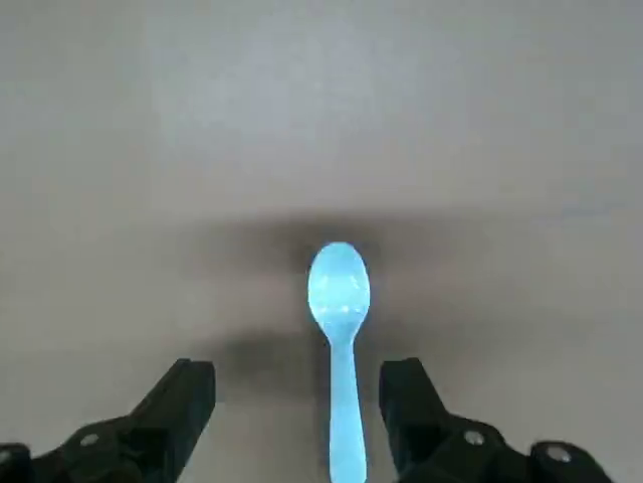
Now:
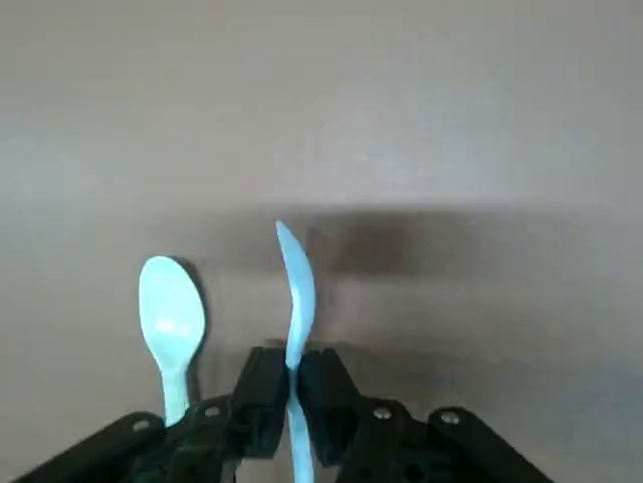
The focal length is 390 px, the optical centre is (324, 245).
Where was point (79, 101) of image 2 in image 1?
out of view
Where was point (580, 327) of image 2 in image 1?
out of view
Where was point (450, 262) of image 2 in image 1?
out of view
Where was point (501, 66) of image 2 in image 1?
out of view
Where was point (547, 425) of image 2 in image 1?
out of view
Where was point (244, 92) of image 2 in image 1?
out of view
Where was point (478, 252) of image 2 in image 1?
out of view
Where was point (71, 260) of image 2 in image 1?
out of view
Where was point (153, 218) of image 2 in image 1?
out of view
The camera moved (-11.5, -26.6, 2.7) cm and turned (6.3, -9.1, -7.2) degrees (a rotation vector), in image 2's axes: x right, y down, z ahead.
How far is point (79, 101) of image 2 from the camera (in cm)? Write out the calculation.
In image 1: out of view, so can't triangulate
Depth by eye ~ 18.8 cm
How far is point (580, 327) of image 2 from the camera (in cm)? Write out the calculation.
In image 1: out of view, so can't triangulate
Depth by eye ~ 15.9 cm
